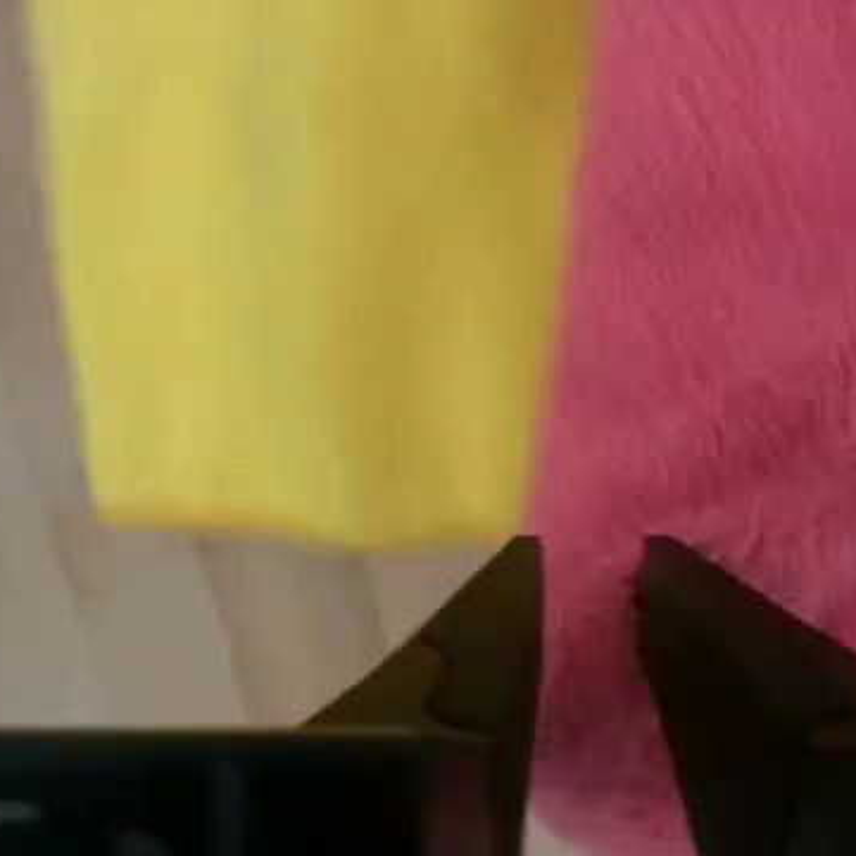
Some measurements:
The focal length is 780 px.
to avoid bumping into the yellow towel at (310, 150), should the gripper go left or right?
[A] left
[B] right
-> B
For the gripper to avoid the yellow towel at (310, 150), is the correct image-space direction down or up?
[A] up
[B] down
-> B
